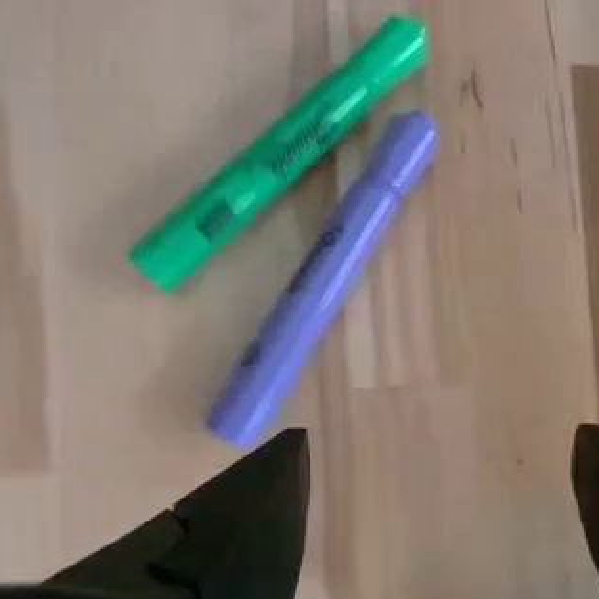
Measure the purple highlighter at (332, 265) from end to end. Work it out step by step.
Physical size ≈ 12.0 cm
Edge pixels: (226, 441), (425, 114)
Apparent size = √((425 - 226)² + (441 - 114)²) = 383 px
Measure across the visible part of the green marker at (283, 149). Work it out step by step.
Physical size ≈ 1.7 cm
Edge pixels: (266, 130), (303, 172)
Apparent size = √((303 - 266)² + (172 - 130)²) = 56 px
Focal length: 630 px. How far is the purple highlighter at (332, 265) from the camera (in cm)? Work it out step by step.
Distance from the camera = focal length × physical size / apparent size = 630 × 12.0 / 383 = 19.7 cm
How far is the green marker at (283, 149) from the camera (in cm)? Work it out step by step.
Distance from the camera = focal length × physical size / apparent size = 630 × 1.7 / 56 = 19.1 cm
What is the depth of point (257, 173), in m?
0.188
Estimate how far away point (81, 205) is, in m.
0.193
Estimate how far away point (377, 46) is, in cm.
19.4
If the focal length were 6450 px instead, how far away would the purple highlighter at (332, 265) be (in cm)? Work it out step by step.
Distance from the camera = focal length × physical size / apparent size = 6450 × 12.0 / 383 = 202.1 cm
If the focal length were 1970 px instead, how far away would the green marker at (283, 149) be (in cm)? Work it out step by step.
Distance from the camera = focal length × physical size / apparent size = 1970 × 1.7 / 56 = 59.8 cm
